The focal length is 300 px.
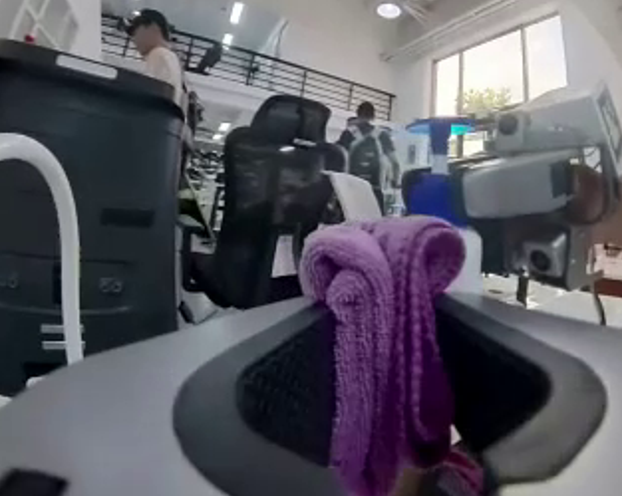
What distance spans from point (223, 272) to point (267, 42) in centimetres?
601.8

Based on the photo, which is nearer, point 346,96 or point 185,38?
point 185,38

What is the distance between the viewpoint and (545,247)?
0.17 m

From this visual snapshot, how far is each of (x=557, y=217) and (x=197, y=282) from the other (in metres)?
1.26

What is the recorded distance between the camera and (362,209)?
1183mm

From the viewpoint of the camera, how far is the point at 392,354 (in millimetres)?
95

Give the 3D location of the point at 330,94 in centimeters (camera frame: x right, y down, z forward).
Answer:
(35.2, -338.3, 608.6)

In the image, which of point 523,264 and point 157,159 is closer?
point 523,264

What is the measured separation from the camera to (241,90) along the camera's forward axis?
515.8cm

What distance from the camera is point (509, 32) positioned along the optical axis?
3717mm

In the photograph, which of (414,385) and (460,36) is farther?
(460,36)

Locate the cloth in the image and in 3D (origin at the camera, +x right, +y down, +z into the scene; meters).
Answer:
(376, 385), at (0.020, 0.046, 0.099)

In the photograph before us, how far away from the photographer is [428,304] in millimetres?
94

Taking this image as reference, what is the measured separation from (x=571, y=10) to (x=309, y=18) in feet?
16.82

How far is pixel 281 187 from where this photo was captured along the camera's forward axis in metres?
1.09

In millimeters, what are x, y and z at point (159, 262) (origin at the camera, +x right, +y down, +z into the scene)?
(-378, 51, 770)

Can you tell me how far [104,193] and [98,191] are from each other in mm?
14

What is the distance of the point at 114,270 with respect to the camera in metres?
0.69
